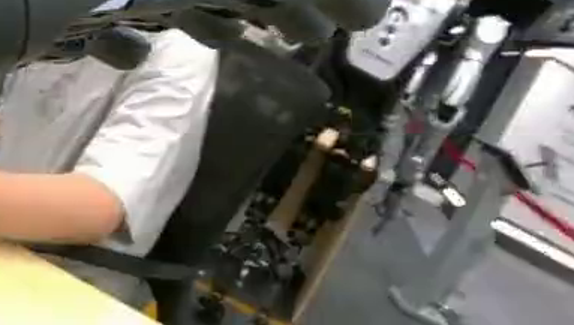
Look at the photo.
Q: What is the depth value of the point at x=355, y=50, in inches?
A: 79 in or so.
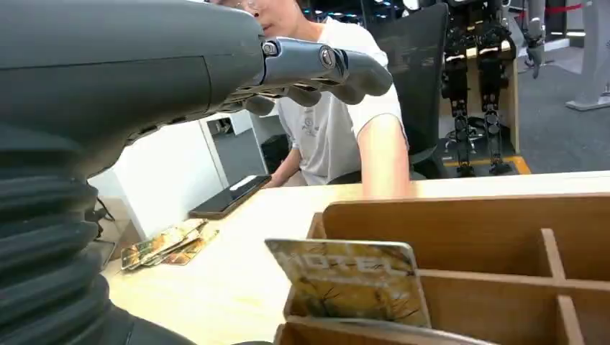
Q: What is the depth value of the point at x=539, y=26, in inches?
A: 61 in or so.
